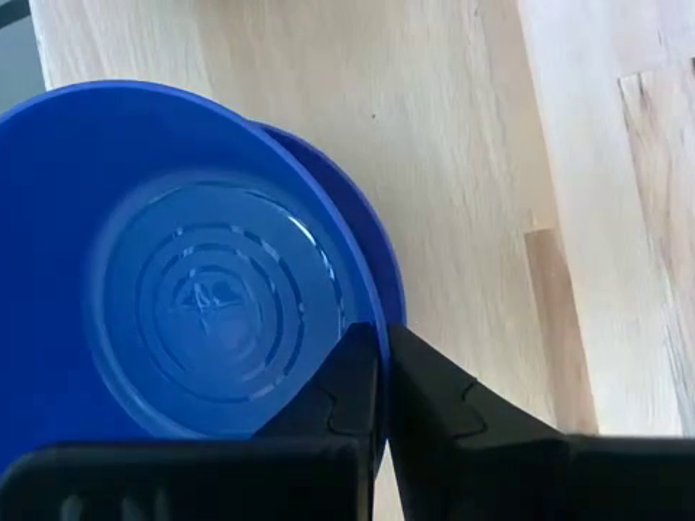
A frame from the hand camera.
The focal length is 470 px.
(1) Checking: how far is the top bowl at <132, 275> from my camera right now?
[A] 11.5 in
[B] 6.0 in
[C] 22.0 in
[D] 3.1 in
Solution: B
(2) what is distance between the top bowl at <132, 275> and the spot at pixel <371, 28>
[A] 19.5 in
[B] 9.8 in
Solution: B
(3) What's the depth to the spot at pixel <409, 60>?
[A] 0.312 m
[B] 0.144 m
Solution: A
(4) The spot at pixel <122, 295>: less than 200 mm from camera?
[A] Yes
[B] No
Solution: A
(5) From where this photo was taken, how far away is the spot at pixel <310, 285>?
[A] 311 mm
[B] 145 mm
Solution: B
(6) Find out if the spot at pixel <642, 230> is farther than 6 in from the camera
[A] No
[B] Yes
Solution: B
